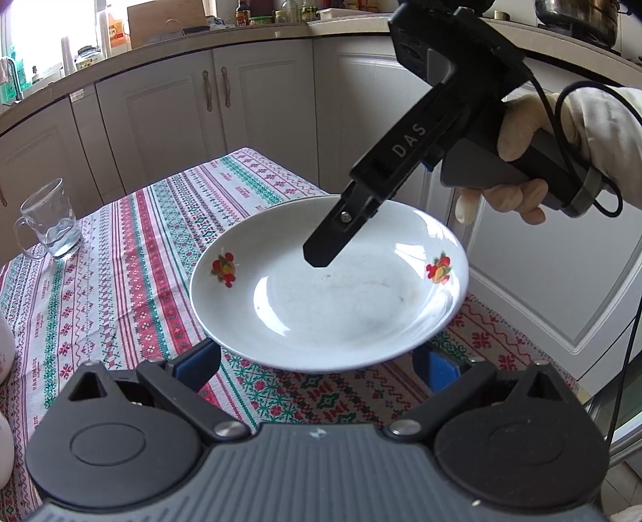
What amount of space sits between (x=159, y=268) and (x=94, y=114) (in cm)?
74.8

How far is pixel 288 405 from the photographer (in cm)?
17.8

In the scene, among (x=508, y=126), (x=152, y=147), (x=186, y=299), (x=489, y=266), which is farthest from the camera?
(x=152, y=147)

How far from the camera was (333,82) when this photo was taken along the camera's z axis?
888 mm

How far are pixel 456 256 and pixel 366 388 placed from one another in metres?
0.100

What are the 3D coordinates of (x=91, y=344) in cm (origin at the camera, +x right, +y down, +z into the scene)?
(-21.0, 6.8, 21.2)

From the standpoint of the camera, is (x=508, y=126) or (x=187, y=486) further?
(x=508, y=126)

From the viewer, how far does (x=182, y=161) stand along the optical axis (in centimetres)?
88.0

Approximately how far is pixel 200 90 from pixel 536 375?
3.355 feet

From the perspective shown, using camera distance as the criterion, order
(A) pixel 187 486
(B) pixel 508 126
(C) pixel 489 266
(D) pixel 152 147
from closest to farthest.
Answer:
(A) pixel 187 486 → (B) pixel 508 126 → (C) pixel 489 266 → (D) pixel 152 147

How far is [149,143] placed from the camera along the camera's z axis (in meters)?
0.776

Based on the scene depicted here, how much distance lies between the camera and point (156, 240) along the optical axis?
320mm

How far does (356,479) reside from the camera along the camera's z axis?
4.6cm

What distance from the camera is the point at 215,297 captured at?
0.171 m

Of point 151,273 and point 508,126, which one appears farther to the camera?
point 151,273

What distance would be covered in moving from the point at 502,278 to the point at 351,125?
2.228ft

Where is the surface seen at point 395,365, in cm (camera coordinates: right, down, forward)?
(5.3, 6.5, 19.4)

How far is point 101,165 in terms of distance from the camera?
70.8cm

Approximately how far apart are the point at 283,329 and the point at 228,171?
0.363 meters

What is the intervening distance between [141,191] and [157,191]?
3.9 centimetres

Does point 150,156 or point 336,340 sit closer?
point 336,340

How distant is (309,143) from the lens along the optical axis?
1.119 meters

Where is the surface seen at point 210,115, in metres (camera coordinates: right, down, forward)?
(-0.355, -0.509, 0.840)
